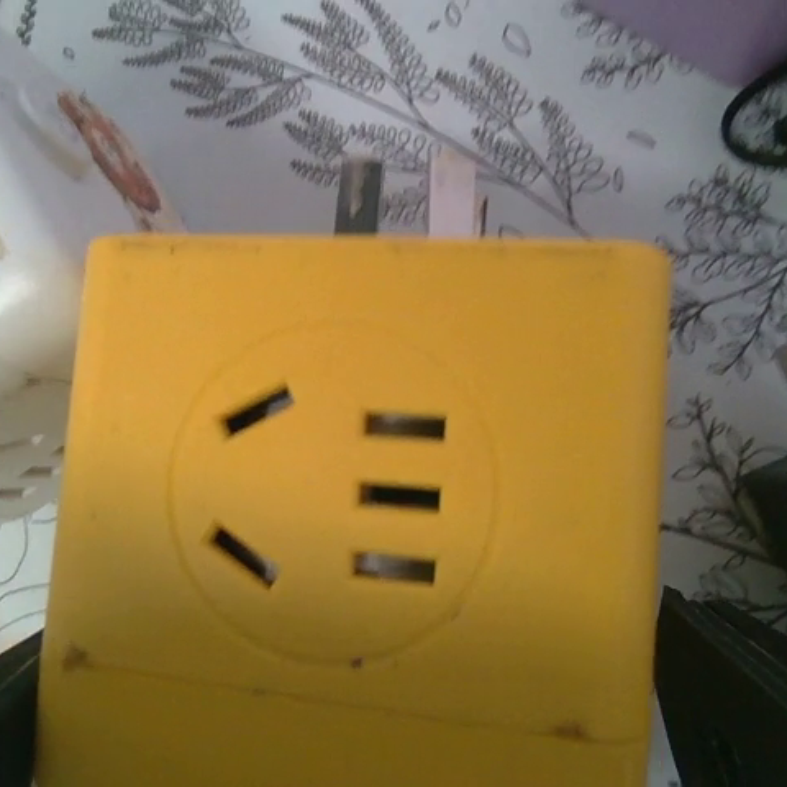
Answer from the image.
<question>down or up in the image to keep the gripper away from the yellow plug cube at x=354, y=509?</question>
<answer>down</answer>
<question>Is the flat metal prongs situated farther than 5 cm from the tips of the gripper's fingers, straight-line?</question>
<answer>yep</answer>
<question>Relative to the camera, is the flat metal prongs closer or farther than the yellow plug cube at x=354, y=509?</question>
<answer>farther</answer>
